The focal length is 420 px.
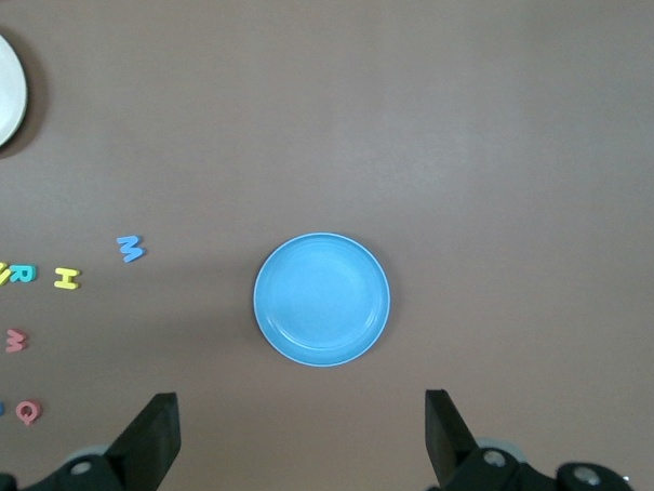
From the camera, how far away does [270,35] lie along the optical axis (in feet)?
1.959

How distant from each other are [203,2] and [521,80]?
470mm

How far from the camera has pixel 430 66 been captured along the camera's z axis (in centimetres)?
59.5

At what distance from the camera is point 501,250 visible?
0.618 meters

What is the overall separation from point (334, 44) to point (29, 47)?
1.456 ft

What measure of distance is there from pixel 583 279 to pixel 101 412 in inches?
30.34

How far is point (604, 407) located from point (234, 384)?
1.881 feet

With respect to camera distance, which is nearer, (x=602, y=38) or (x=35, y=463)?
(x=602, y=38)

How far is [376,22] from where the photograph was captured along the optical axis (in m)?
0.592

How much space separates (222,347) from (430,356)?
319 millimetres

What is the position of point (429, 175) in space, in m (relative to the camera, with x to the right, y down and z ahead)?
(0.150, -0.102, 0.611)

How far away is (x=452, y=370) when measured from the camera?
2.088 feet

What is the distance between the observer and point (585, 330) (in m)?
0.625

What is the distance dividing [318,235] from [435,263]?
0.180 meters

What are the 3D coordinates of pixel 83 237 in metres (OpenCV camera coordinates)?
(-0.368, -0.012, 0.631)

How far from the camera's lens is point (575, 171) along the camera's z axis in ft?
1.979

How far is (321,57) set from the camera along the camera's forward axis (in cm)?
59.9

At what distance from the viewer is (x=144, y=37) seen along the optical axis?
602mm

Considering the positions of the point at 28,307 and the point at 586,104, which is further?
the point at 28,307

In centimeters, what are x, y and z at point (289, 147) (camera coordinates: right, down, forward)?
(-5.5, -14.3, 61.2)
